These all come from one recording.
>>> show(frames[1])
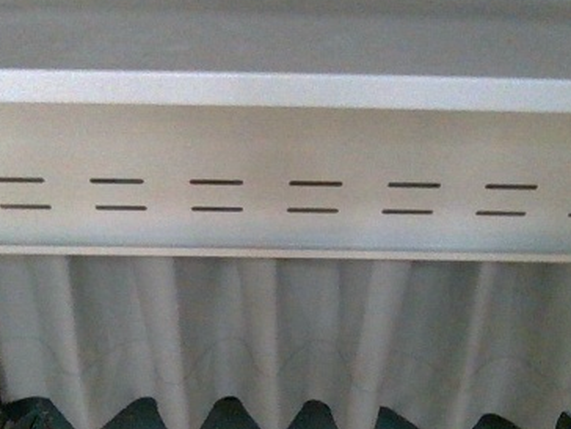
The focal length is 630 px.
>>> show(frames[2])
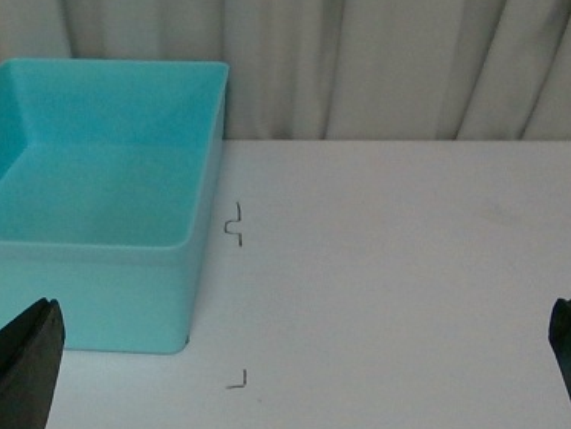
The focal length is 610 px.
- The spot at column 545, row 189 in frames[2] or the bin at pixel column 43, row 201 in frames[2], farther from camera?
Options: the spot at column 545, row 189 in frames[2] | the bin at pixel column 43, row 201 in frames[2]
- the spot at column 545, row 189 in frames[2]
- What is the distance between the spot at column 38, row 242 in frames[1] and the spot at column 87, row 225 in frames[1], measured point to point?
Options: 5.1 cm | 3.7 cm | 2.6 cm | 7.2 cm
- 5.1 cm
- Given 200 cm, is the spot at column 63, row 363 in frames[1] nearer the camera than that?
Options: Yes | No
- Yes
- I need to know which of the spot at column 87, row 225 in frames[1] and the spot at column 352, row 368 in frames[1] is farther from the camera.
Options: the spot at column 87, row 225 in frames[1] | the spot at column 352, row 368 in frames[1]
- the spot at column 352, row 368 in frames[1]
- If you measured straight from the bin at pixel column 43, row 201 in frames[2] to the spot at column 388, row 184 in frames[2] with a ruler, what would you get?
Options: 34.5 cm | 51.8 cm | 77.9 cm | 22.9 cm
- 34.5 cm
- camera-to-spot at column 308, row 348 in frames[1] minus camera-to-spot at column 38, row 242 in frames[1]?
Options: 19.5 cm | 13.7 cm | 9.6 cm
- 13.7 cm
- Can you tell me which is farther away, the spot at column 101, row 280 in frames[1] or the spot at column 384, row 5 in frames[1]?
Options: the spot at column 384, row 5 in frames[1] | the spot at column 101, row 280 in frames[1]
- the spot at column 101, row 280 in frames[1]
